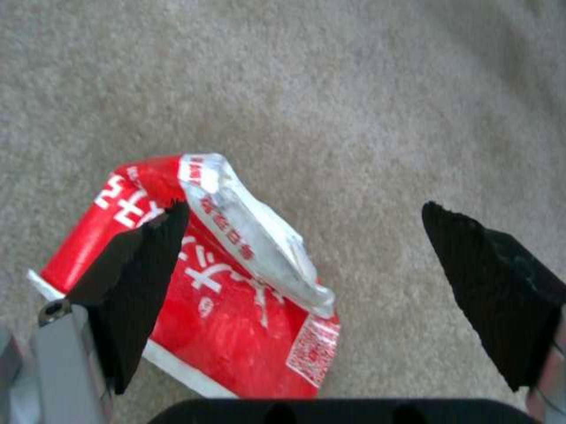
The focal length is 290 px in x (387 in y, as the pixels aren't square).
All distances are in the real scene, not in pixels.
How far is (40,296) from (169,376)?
2.60 inches

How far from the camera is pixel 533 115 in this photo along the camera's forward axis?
40.1 cm

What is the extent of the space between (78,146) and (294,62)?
148 millimetres

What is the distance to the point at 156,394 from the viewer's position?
14.6cm

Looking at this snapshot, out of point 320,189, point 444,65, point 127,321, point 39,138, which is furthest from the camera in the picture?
point 444,65

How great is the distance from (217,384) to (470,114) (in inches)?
13.27

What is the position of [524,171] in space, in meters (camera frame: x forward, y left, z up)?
(0.364, -0.307, 0.040)

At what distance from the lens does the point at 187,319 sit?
0.151 metres

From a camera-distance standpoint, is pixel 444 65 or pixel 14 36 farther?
pixel 444 65

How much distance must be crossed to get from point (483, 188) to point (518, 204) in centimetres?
7.3

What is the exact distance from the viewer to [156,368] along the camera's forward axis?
147 mm

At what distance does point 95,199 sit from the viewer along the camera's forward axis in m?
0.143

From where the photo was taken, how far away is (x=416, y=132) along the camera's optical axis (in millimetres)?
275

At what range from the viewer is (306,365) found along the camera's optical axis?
16.7 centimetres

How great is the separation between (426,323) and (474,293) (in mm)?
168

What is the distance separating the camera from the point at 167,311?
0.148 meters

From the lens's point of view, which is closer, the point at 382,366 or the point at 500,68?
the point at 382,366

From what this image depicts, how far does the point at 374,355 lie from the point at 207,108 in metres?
0.178

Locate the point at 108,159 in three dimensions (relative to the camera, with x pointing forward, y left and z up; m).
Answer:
(0.152, 0.094, 0.022)

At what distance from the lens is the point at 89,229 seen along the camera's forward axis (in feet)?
0.450

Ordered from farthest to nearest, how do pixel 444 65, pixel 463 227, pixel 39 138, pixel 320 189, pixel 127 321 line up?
pixel 444 65 → pixel 320 189 → pixel 39 138 → pixel 463 227 → pixel 127 321

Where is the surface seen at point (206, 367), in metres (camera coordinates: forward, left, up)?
(0.151, 0.041, -0.062)
